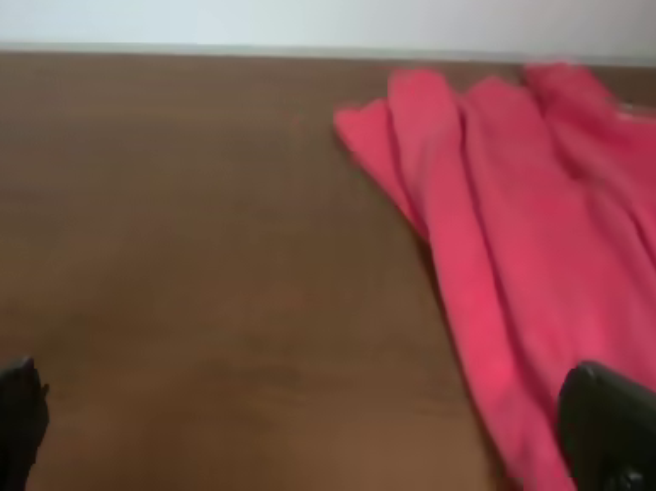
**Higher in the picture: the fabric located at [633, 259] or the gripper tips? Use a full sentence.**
The fabric located at [633, 259] is higher in the picture.

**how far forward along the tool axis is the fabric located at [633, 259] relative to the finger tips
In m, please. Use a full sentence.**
In the gripper's forward direction, the gap from the tips to the fabric located at [633, 259] measures 0.208 m.

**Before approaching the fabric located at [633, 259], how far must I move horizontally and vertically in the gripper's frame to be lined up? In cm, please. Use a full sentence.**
Aligning the claw with the fabric located at [633, 259] in the gripper's frame takes 19.6 cm to the right and 10.5 cm down.

